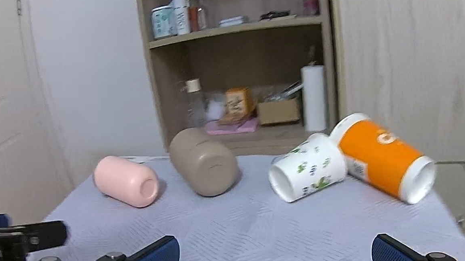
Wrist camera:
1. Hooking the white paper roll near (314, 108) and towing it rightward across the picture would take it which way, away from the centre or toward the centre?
away from the centre
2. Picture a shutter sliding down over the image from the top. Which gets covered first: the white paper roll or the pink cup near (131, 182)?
the white paper roll
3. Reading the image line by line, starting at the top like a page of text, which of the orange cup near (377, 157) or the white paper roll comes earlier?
the white paper roll
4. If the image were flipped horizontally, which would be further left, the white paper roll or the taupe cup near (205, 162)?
the white paper roll
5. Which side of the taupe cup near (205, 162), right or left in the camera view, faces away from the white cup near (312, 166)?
left
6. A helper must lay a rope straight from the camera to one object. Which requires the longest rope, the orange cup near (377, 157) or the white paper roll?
the white paper roll
